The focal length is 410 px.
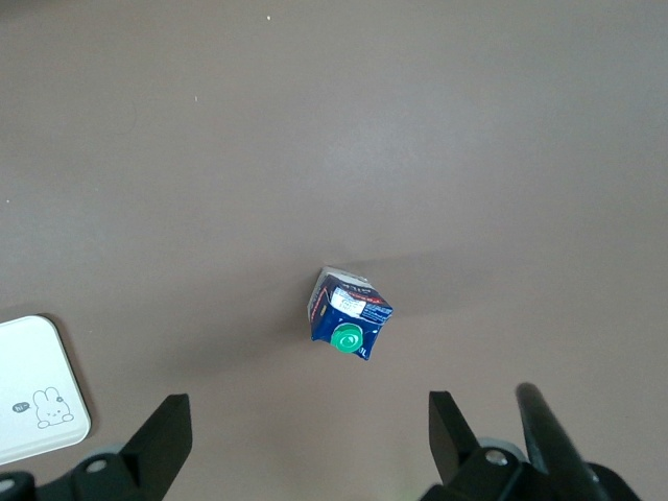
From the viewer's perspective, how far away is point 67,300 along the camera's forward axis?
0.630 m

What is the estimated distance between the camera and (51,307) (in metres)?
0.631

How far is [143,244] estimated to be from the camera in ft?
2.041

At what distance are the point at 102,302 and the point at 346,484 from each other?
499 millimetres

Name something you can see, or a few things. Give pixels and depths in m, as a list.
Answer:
- milk (349, 313): 0.431 m

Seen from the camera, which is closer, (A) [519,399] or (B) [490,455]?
(B) [490,455]

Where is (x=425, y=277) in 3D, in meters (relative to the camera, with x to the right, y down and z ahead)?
(0.140, 0.039, 0.636)

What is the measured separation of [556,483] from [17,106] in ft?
2.536

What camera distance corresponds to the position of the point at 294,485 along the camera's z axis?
0.678 m

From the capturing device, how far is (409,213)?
2.045ft

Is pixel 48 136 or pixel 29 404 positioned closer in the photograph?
pixel 48 136

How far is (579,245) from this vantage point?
63.4 centimetres

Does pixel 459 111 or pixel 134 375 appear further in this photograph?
pixel 134 375

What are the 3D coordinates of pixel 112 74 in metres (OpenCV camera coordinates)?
(-0.331, -0.262, 0.590)

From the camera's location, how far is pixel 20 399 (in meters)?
0.641

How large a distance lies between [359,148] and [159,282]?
37.3cm

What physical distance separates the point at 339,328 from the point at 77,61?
0.549 meters

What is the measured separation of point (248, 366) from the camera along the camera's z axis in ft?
2.132
